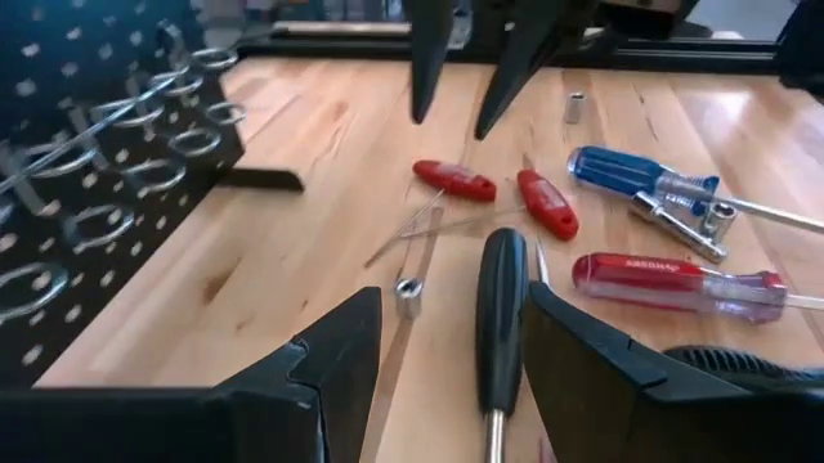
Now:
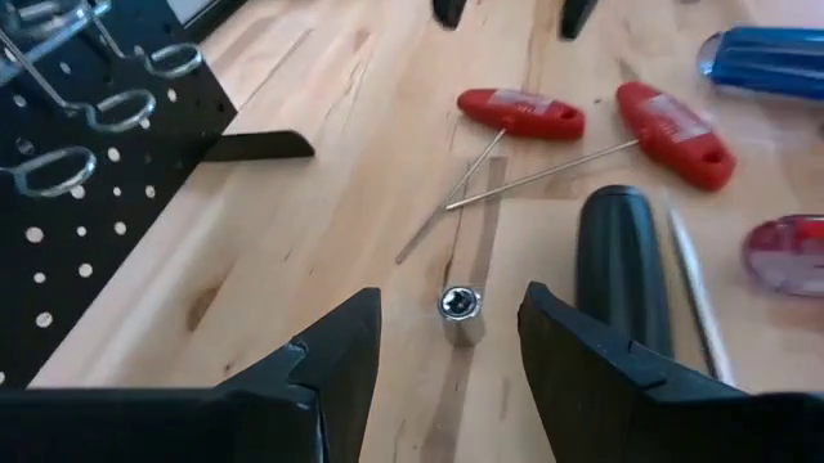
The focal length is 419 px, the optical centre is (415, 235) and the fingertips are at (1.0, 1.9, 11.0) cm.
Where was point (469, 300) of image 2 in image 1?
[414, 287]
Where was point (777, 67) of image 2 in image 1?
[611, 174]
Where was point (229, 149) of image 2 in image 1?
[238, 179]
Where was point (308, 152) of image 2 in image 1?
[299, 188]
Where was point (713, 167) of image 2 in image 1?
[567, 226]
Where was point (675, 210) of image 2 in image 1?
[539, 247]
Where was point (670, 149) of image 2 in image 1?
[543, 213]
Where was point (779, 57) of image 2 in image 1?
[613, 168]
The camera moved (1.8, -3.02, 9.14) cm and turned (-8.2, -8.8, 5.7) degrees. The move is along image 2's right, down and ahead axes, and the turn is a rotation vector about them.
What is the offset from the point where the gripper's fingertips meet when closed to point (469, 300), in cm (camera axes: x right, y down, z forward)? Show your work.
Match in image 1: (414, 287)
Lens distortion: small
Without the rotation = (414, 287) rotated by (8.2, 8.8, -5.7) degrees = (481, 224)
Parallax in y = 224 − 300 = -76 px
Pixels from centre = 224 − 235 = -11 px
Depth = (focal length × move down − pixels from centre × move ahead) / parallax = (419 × (-3.02) − (-11) × 9.14) / (-76) = (-1265.38 − (-100.54)) / (-76) = -1164.84 / (-76) = 15.3 cm
Right of the camera = (x − centre x) × depth / focal length = (469 − 415) × 15.3 / 419 = 2.0 cm
Down from the camera = (y − centre y) × depth / focal length = (300 − 235) × 15.3 / 419 = 2.4 cm
Offset = (right, down, depth) − fingertips = (2.0, 2.4, 15.3) − (1.0, 1.9, 11.0) = (1.0, 0.5, 4.3) cm
Is that point where the fingertips would close? no
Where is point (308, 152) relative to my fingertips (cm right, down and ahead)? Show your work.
Match in image 1: (299, 188)
Lens distortion: small
Without the rotation = (299, 188) rotated by (8.2, 8.8, -5.7) degrees = (357, 137)
Parallax in x = 357 − 308 = 49 px
Pixels from centre = 357 − 415 = -58 px
Depth = (focal length × move right − pixels from centre × move ahead) / parallax = (419 × 1.8 − (-58) × 9.14) / 49 = (754.2 − (-530.12)) / 49 = 1284.32 / 49 = 26.2 cm
Right of the camera = (x − centre x) × depth / focal length = (308 − 415) × 26.2 / 419 = -6.7 cm
Down from the camera = (y − centre y) × depth / focal length = (152 − 235) × 26.2 / 419 = -5.2 cm
Offset = (right, down, depth) − fingertips = (-6.7, -5.2, 26.2) − (1.0, 1.9, 11.0) = (-7.7, -7.1, 15.2) cm
Is that point where the fingertips would close? no
